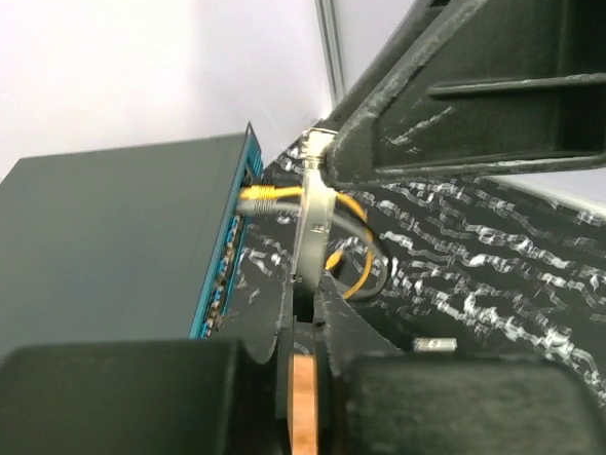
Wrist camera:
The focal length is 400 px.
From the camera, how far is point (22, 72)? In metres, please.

0.479

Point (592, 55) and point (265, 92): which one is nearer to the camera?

point (592, 55)

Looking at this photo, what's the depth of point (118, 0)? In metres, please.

0.524

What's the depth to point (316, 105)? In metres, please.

0.929

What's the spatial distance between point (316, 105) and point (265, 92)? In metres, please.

0.177

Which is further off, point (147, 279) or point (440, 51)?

point (147, 279)

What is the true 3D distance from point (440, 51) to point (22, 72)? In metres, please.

0.545

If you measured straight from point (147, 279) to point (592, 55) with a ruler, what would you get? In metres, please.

0.302

